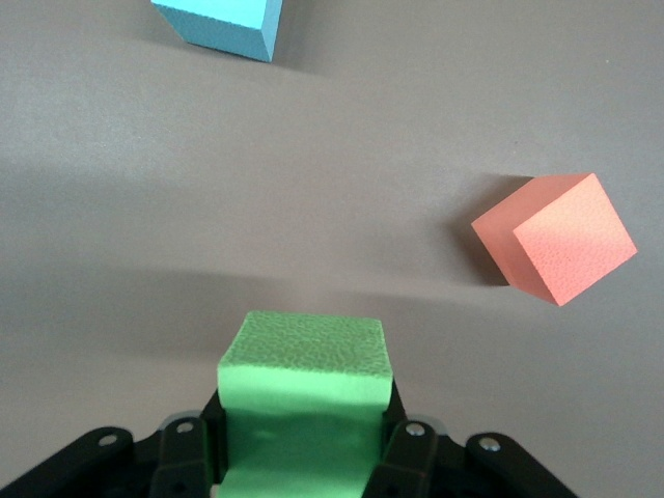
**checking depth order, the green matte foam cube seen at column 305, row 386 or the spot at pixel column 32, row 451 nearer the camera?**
The green matte foam cube seen at column 305, row 386

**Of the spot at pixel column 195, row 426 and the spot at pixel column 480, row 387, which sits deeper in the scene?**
The spot at pixel column 480, row 387

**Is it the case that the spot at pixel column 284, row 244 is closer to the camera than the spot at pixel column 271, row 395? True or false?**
False

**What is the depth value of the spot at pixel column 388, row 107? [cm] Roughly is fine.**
28 centimetres

